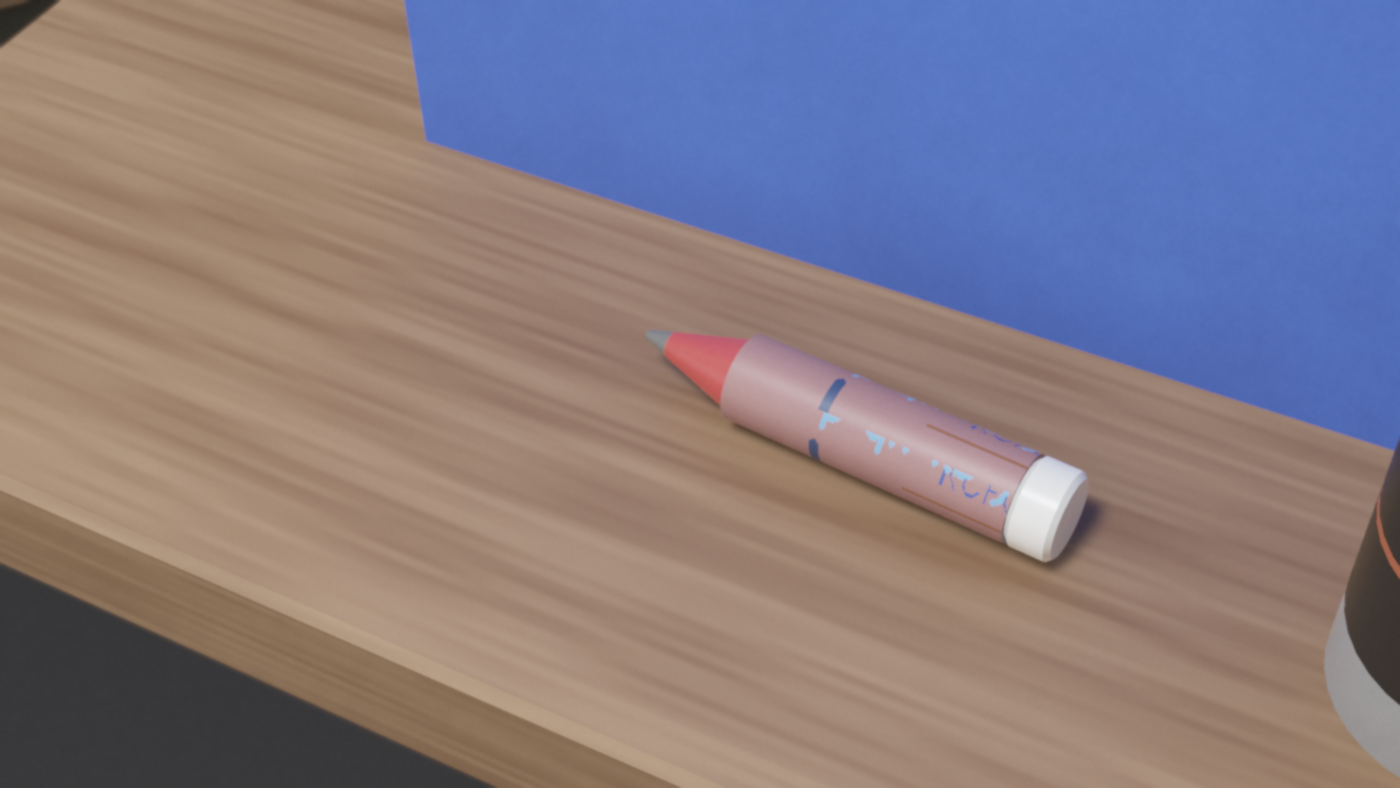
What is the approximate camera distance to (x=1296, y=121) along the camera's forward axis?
0.31m

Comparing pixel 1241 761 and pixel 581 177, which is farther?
pixel 581 177

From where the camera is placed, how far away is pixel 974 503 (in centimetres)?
32.3

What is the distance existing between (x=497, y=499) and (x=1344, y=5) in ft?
0.53

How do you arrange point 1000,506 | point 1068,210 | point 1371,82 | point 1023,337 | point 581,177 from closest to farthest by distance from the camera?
point 1371,82, point 1000,506, point 1068,210, point 1023,337, point 581,177

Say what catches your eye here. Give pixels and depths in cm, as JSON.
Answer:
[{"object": "marker", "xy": [886, 438], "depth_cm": 32.9}]

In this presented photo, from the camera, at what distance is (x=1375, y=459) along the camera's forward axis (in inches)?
13.52

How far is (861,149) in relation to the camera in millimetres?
355

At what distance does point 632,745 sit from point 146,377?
12.5 cm

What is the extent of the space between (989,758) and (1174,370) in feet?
0.30

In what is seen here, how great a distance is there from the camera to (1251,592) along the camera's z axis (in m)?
0.32

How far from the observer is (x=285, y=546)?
1.097 feet

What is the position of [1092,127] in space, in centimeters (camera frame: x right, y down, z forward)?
(6.7, -4.5, 32.8)

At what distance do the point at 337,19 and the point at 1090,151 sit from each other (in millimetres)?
192

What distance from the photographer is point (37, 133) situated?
0.42 meters

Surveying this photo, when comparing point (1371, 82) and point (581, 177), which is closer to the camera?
point (1371, 82)

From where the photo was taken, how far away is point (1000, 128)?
0.34 meters

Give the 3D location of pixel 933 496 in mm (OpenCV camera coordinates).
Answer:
(40, 17, 327)
